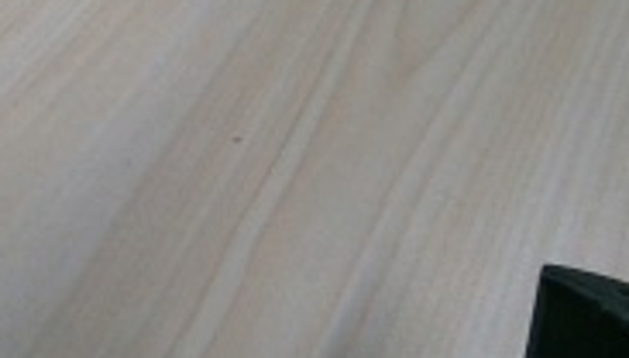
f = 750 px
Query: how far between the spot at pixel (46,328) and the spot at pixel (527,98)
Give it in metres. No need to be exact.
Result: 0.12
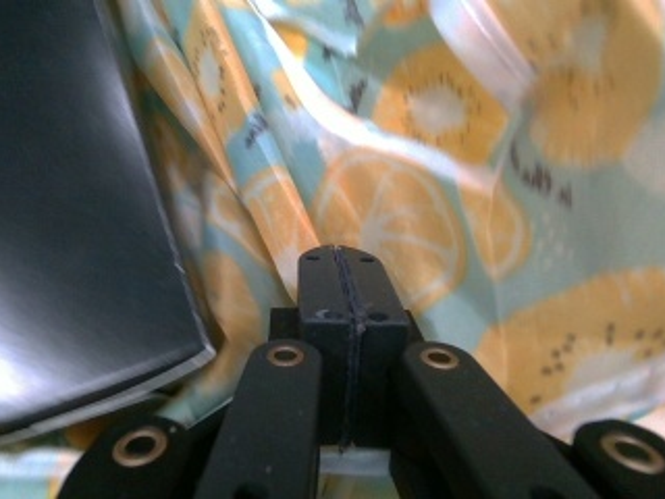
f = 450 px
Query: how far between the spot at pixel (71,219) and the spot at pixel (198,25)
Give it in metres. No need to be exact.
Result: 0.07
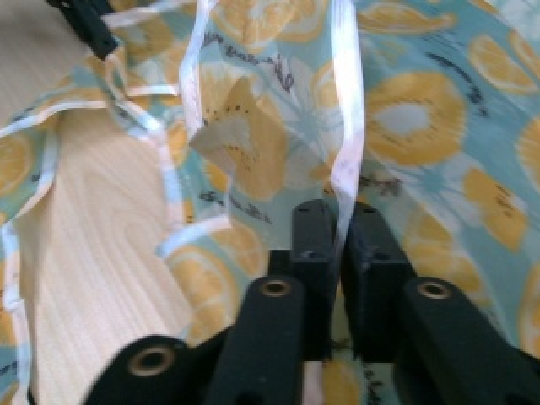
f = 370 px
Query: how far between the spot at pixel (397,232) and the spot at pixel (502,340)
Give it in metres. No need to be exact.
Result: 0.06
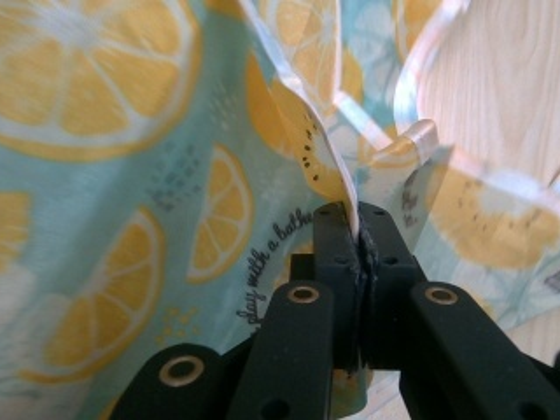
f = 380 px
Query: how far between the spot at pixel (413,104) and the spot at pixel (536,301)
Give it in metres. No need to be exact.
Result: 0.08
